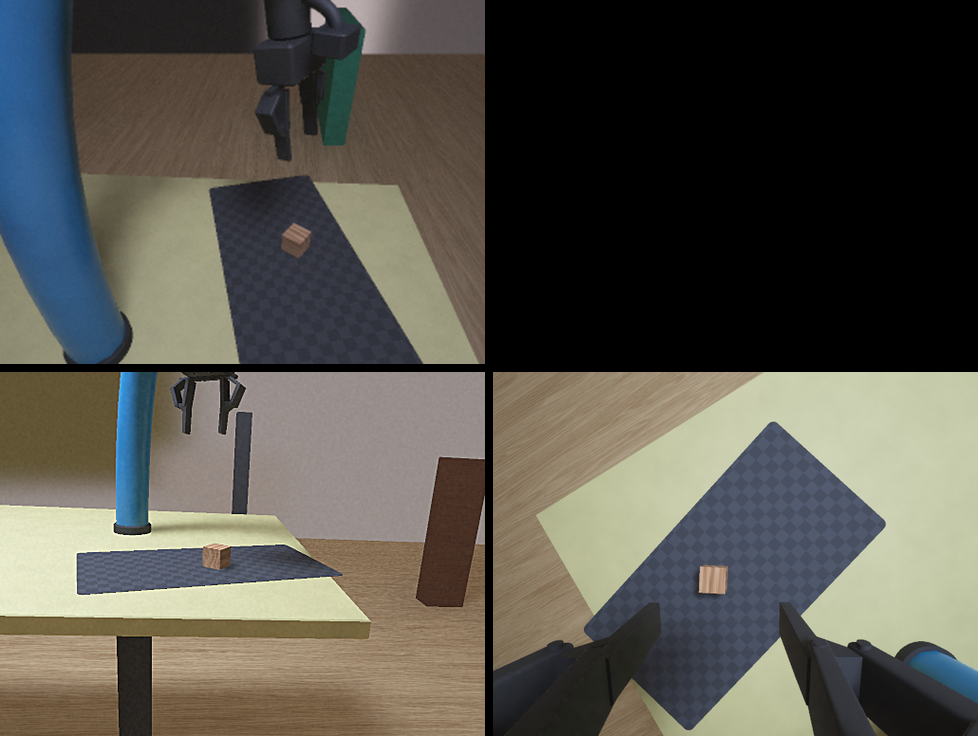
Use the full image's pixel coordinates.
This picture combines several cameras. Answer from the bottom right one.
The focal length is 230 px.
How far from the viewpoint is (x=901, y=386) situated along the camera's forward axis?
35.1cm

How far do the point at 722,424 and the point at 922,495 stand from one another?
1.073 feet

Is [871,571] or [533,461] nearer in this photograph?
[871,571]

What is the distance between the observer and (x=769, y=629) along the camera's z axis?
36.3 centimetres

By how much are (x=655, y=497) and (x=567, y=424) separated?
1.420 meters

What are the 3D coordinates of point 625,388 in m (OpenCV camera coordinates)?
(-0.622, -0.935, 1.301)

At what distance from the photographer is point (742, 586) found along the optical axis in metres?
0.364

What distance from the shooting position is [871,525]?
355 millimetres

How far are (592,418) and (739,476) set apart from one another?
1411 millimetres

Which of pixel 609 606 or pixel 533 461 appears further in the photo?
pixel 533 461

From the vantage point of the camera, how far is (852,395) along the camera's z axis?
1.163 feet

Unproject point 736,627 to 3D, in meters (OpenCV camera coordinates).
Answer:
(0.002, 0.117, 0.366)

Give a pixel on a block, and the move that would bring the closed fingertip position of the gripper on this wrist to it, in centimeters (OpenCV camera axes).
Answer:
[712, 579], offset (-2.3, 0.0, 20.0)

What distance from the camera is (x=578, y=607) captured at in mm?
1328

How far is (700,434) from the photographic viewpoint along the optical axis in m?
0.365

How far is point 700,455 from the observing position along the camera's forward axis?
366mm

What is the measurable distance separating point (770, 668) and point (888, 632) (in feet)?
0.631
